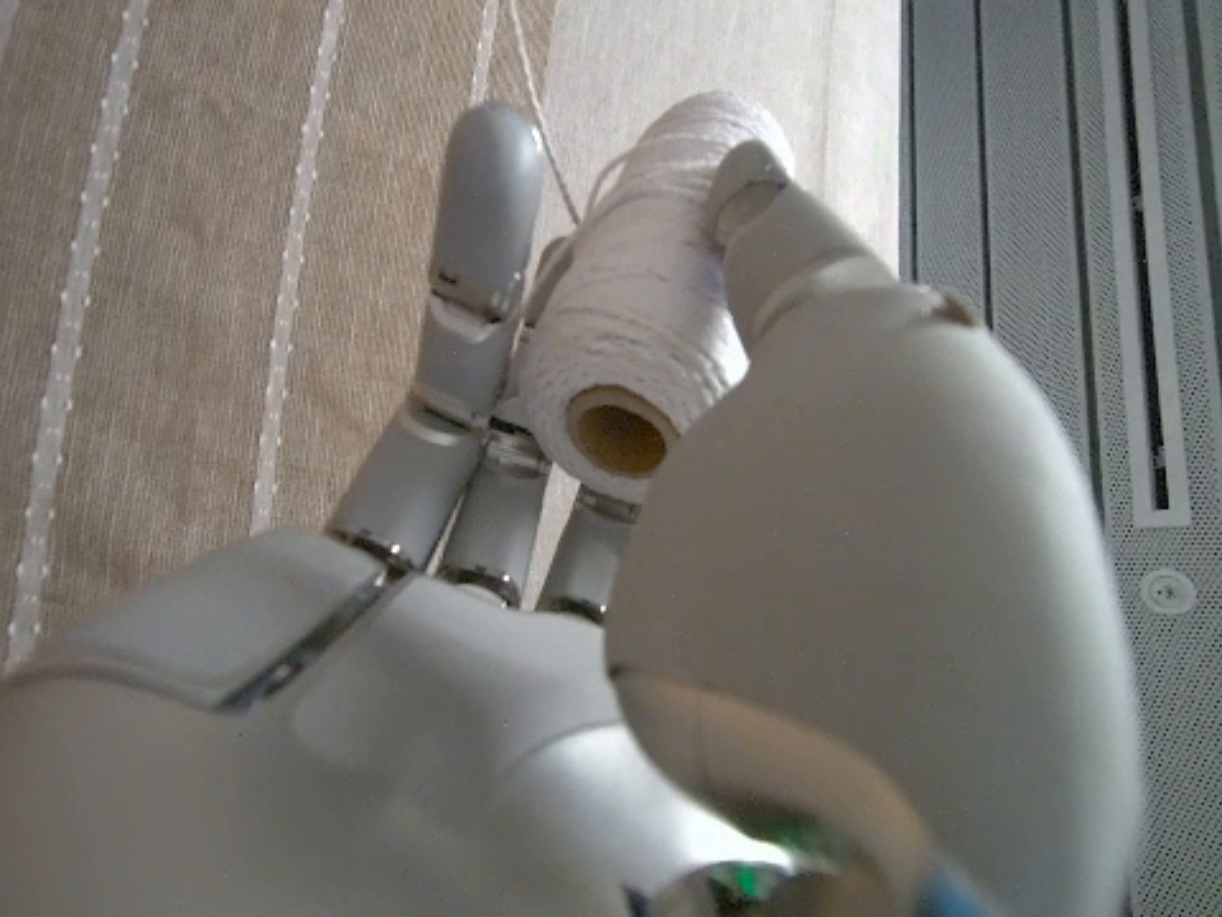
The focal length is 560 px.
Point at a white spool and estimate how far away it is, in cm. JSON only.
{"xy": [635, 355], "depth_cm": 10.1}
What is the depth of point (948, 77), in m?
1.279
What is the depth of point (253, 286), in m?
0.367
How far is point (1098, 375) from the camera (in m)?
1.013
